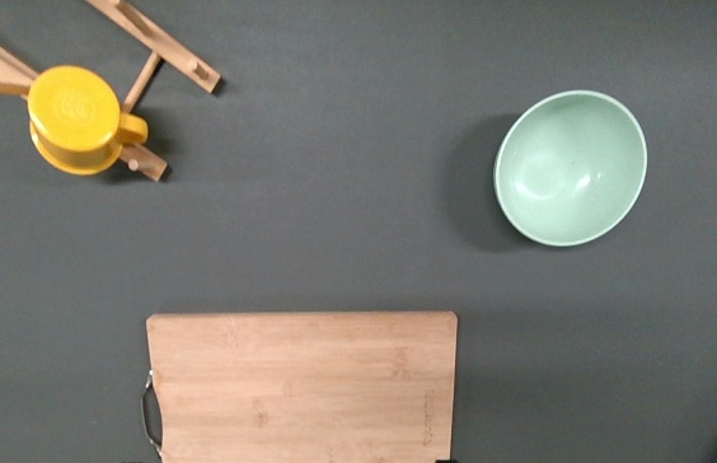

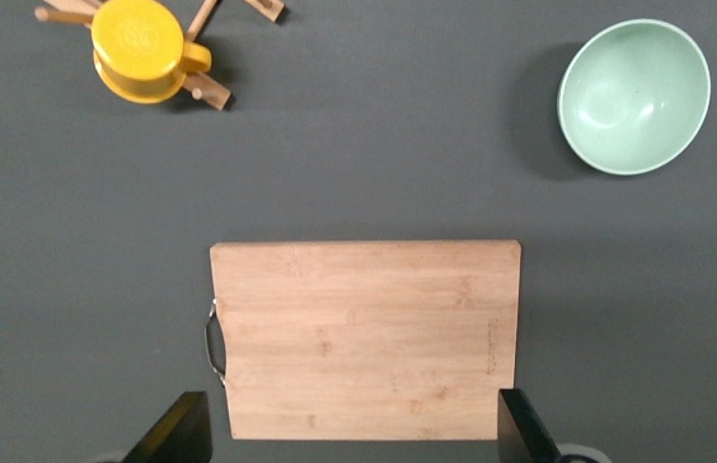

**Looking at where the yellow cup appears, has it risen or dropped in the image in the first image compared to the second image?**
dropped

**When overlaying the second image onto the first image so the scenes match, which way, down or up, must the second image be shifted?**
down

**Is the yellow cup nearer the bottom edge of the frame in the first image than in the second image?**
yes

